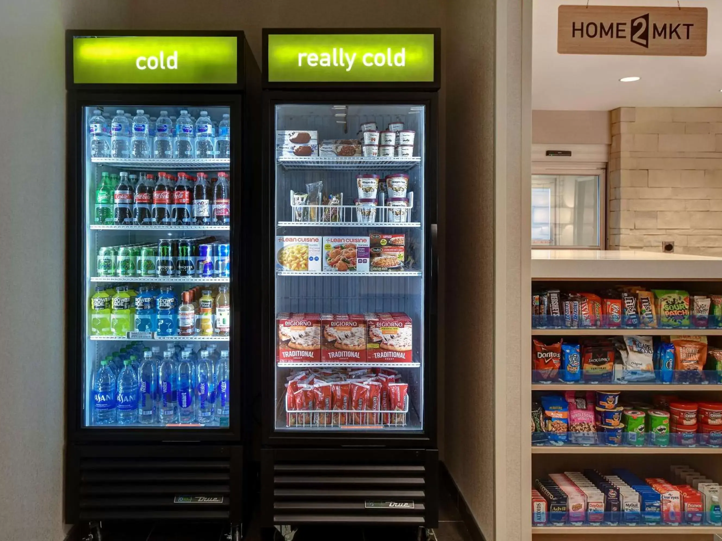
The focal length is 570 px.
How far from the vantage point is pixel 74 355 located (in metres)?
2.47

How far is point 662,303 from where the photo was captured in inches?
97.4

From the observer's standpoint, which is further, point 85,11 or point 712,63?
point 712,63

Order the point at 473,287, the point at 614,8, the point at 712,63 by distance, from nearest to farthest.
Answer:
1. the point at 614,8
2. the point at 473,287
3. the point at 712,63

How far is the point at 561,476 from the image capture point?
2635 mm

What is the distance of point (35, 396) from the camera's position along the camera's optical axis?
2257 mm

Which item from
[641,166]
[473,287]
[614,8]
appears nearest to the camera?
[614,8]

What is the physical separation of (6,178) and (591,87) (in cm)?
585

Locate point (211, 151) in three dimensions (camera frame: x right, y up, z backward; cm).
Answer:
(-69, 55, -263)

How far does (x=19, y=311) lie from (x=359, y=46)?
5.58ft

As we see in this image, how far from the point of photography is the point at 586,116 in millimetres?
7292

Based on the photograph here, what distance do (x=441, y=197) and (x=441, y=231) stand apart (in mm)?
202

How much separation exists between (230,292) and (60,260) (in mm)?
723

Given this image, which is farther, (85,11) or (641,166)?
(641,166)

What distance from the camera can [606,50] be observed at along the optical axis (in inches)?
87.1

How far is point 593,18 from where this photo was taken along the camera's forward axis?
7.25 ft

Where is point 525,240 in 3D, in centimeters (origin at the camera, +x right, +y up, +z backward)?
(67, 12, -228)

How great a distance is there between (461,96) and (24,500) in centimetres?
261

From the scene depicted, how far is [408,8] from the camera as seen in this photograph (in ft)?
10.4

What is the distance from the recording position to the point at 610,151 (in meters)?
7.30

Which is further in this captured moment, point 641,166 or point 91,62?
point 641,166

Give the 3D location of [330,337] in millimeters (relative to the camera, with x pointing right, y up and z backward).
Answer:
(-139, -312, -2634)

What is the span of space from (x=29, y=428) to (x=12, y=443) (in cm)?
10
